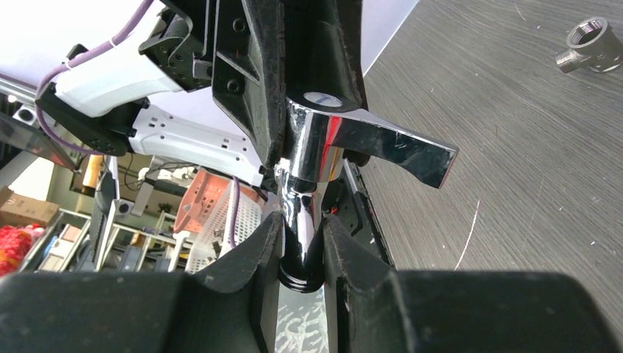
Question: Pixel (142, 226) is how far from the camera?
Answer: 173.7 in

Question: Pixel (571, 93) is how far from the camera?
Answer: 11.2 in

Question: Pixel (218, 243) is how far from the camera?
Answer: 32.0 in

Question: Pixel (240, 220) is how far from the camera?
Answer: 30.4 in

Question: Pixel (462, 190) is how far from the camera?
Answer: 13.6 in

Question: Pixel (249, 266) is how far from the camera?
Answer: 3.3 in

